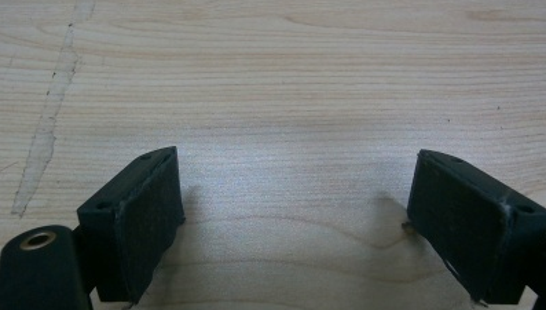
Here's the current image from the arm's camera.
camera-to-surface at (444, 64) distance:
16 centimeters.
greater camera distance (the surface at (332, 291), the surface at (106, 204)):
The surface at (332, 291).
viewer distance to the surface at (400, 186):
13 centimeters.
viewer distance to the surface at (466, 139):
14 centimeters.
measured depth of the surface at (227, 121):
14 centimeters.
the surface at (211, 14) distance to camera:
17 centimeters.
